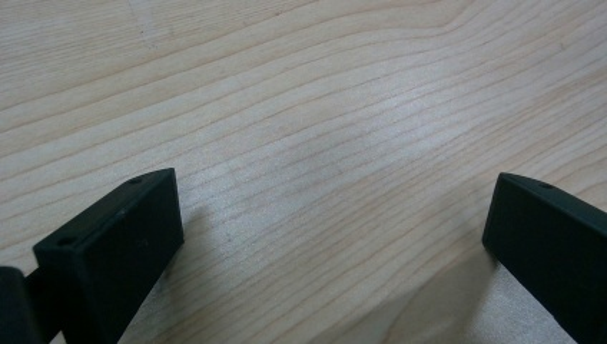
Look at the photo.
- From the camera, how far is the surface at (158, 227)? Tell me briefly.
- The z-distance from the camera to the surface at (158, 227) is 7.5cm.
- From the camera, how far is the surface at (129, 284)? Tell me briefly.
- The z-distance from the camera to the surface at (129, 284) is 6.5cm.
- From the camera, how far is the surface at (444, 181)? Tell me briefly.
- The z-distance from the camera to the surface at (444, 181) is 12.3cm.
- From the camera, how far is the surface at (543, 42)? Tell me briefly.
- The z-distance from the camera to the surface at (543, 42) is 14.9cm.
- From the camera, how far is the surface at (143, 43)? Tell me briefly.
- The z-distance from the camera to the surface at (143, 43) is 13.8cm.
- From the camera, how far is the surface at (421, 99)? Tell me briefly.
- The z-distance from the camera to the surface at (421, 99) is 13.5cm.
